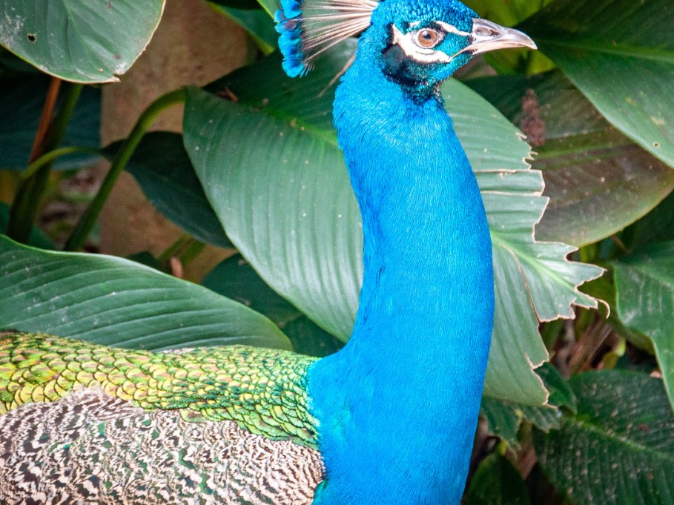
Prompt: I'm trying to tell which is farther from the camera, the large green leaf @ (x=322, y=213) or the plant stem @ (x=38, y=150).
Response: the plant stem

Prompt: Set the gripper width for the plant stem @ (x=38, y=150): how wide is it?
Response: 1.5 centimetres

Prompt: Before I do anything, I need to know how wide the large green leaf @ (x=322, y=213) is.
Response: 16.1 centimetres

